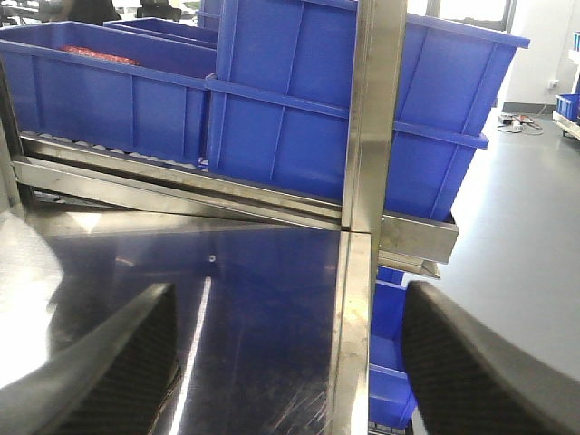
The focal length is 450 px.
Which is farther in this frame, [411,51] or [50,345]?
[411,51]

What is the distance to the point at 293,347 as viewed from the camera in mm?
481

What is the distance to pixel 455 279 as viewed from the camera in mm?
1995

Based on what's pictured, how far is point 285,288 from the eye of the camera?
57.8 cm

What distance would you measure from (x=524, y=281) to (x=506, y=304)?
0.714 ft

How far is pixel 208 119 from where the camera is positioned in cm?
80.5

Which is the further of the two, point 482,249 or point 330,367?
point 482,249

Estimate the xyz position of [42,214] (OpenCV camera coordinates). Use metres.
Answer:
(-0.406, 0.019, 0.741)

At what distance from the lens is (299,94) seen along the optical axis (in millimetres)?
738

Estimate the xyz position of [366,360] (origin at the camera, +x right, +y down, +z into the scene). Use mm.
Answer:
(79, 163, 467)

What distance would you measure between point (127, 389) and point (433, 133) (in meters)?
0.70

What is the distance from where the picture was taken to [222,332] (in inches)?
19.64

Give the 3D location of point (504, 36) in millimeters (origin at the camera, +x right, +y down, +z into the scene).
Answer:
(309, -240, 652)

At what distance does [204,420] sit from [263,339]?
0.11 metres

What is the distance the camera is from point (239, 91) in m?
0.74

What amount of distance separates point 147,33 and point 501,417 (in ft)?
4.03

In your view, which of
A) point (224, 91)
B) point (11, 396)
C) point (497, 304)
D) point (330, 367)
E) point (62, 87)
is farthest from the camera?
point (497, 304)

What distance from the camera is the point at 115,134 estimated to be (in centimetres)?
87.3

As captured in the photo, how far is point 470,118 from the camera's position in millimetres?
719

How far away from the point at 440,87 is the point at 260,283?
1.356ft

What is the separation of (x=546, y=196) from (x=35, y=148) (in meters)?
2.87

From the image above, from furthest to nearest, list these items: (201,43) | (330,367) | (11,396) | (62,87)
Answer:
(201,43), (62,87), (330,367), (11,396)
